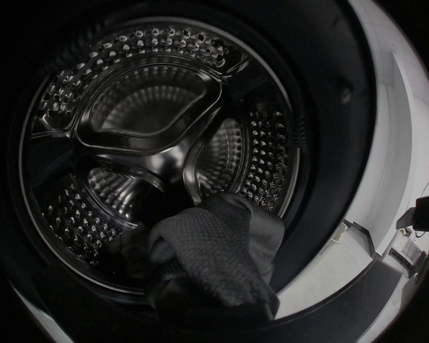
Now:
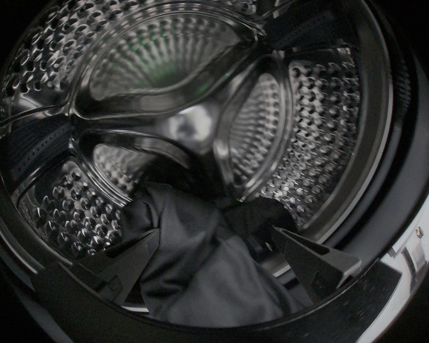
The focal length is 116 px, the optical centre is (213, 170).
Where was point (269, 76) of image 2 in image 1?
[232, 119]
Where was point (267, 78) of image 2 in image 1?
[228, 121]
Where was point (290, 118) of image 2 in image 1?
[247, 151]
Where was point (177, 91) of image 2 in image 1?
[157, 136]
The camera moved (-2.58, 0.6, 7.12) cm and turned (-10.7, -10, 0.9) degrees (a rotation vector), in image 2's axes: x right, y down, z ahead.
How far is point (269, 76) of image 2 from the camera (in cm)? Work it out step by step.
In image 1: (232, 119)
Lens distortion: too large to triangulate
Depth ~ 19.2 cm
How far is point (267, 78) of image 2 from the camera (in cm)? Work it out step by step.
In image 1: (228, 121)
Lens distortion: too large to triangulate
Depth ~ 19.7 cm
